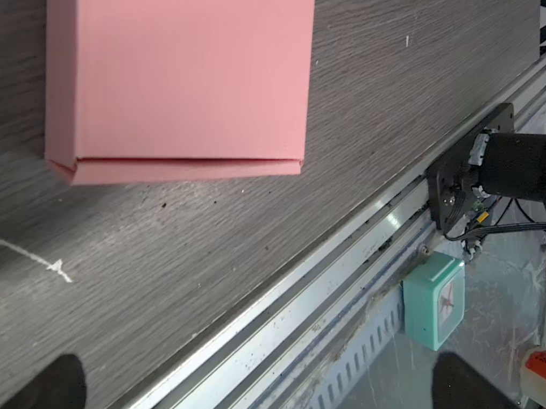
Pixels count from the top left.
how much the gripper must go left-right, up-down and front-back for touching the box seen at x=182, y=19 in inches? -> left 1, up 3, forward 3
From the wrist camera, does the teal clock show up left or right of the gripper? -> right
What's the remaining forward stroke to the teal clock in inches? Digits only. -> 6
